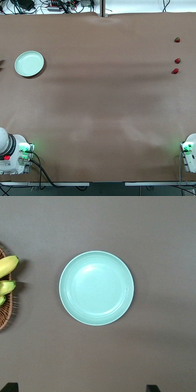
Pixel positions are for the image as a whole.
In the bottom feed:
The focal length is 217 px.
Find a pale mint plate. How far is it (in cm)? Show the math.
Pixel: (95, 287)
Edges: (59, 288), (134, 288)
Span in the image = 134 - 59 = 75 px
True span ≈ 19.9 cm
Depth = focal length * true span / span in the image = 217 * 19.9 / 75 = 57.6 cm
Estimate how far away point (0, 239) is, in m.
0.58
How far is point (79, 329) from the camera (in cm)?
62.7
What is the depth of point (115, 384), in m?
0.66
